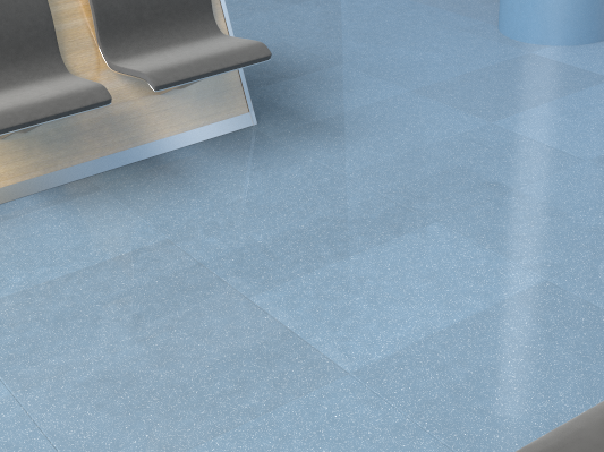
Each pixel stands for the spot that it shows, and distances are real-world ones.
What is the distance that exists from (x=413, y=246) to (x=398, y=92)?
4.53 feet

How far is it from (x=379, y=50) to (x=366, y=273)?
2130mm

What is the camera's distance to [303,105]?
4.34m

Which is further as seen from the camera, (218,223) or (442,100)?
(442,100)

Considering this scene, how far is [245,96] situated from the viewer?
4.15 meters

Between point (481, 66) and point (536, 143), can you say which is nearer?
point (536, 143)

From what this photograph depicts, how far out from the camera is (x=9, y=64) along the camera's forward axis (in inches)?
142

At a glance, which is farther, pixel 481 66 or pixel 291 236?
pixel 481 66

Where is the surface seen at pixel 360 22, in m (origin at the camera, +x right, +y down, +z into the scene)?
(0.31, -1.06, 5.37)

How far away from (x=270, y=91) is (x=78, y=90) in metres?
1.26

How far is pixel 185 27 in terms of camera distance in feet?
13.0

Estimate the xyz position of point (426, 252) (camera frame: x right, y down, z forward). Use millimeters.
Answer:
(391, 83, 3163)

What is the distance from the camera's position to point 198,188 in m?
3.66

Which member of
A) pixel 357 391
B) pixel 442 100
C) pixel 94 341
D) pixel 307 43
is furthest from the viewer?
pixel 307 43

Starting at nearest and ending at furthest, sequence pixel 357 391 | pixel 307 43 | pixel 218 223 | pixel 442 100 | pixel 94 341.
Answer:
1. pixel 357 391
2. pixel 94 341
3. pixel 218 223
4. pixel 442 100
5. pixel 307 43

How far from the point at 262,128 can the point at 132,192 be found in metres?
0.71

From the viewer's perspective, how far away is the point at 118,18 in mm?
3802

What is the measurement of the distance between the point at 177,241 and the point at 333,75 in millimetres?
1639

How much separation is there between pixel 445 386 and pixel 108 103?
159cm

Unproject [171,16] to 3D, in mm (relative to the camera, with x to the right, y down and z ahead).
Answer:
(-500, -800, 3927)

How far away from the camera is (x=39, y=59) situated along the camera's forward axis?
3664 millimetres

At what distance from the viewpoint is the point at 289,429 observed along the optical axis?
7.93 ft

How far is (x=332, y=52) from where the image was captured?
4.95 meters
